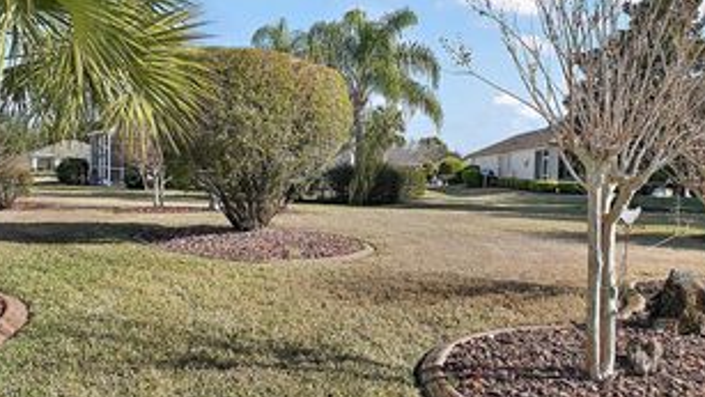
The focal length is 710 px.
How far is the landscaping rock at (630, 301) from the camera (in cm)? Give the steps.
Edges: (632, 284), (632, 316)
Actual size ≈ 29.4 cm
Size in pixels = 316 − 284 = 32 px
Distance from the camera = focal length × actual size ÷ size in pixels = 710 × 29.4 ÷ 32 = 652.3 cm
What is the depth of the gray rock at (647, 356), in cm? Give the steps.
Edges: (644, 337), (644, 375)
Actual size ≈ 26.4 cm
Size in pixels = 375 − 337 = 38 px
Distance from the camera = focal length × actual size ÷ size in pixels = 710 × 26.4 ÷ 38 = 493.3 cm
